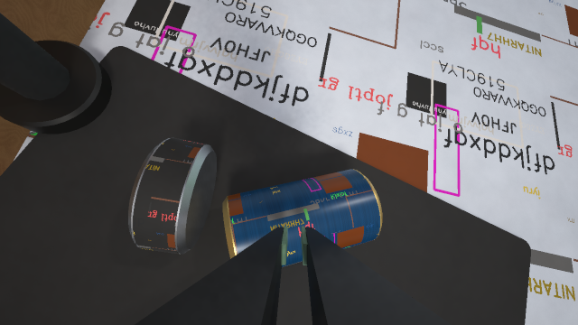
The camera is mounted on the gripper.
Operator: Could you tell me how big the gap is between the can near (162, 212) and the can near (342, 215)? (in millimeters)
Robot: Approximately 15 mm
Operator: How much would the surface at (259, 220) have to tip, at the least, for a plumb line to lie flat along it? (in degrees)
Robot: Approximately 78 degrees
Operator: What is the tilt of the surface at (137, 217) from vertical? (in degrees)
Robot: Approximately 61 degrees
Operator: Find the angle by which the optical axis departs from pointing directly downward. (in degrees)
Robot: Approximately 18 degrees
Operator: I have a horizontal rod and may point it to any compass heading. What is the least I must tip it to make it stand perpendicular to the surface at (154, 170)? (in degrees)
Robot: Approximately 78 degrees
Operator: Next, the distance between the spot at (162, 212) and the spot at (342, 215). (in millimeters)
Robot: Approximately 123 mm
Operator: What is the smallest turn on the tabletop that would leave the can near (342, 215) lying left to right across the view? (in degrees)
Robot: Approximately 14 degrees
